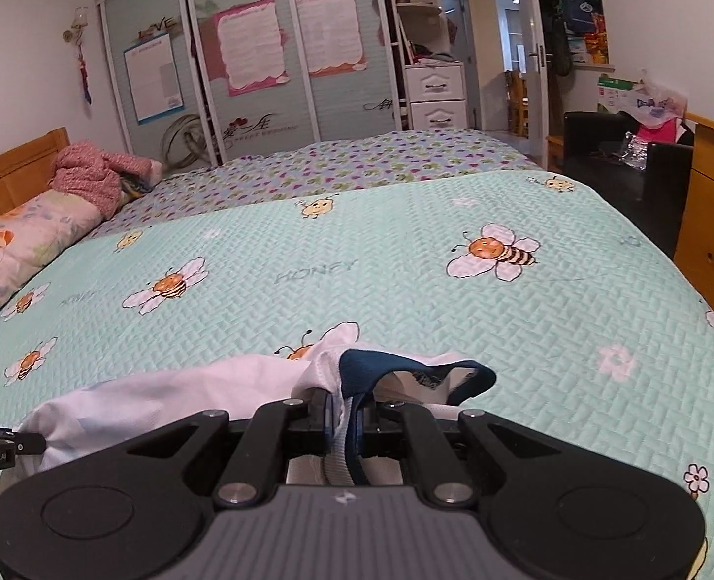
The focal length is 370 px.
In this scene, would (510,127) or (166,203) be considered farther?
(510,127)

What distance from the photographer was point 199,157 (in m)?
2.363

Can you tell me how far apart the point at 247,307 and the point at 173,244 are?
1.390 ft

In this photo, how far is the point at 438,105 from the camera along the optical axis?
2.147 metres

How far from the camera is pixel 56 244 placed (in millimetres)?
947

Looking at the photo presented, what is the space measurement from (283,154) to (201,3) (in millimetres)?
1554

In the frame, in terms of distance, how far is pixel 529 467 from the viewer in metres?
0.063

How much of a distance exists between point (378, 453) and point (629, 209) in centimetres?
135.2

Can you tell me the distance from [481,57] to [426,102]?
189.9cm

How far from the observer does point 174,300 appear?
57.0 centimetres

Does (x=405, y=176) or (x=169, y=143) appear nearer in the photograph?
(x=405, y=176)

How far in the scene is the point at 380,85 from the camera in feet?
6.969

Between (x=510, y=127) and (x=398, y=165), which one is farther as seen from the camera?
(x=510, y=127)

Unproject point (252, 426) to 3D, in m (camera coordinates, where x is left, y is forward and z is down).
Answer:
(0.026, 0.085, 0.034)

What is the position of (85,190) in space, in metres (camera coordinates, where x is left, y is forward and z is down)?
(1.084, 1.142, -0.411)

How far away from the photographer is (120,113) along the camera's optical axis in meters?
2.139

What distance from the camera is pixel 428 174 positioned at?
3.099 ft
